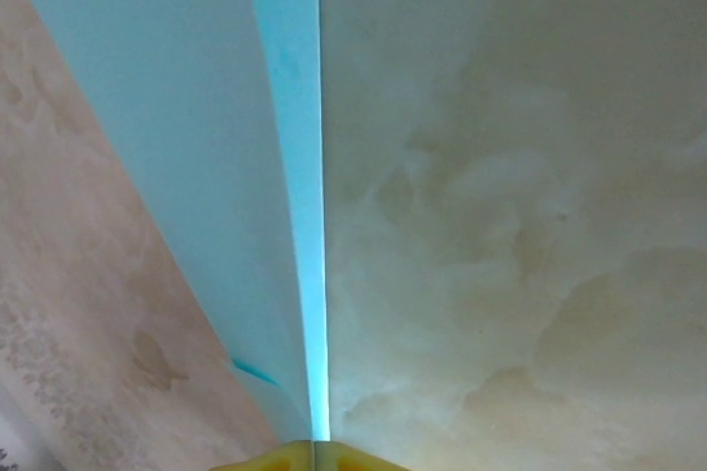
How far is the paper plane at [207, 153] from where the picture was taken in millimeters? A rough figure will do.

110 mm

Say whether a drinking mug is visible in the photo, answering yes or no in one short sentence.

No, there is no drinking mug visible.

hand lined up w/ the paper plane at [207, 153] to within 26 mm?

No

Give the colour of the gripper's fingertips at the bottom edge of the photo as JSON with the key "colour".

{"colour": "yellow"}

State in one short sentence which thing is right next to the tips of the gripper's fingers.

A folded, light blue paper-like object is next to the gripper's fingertips.

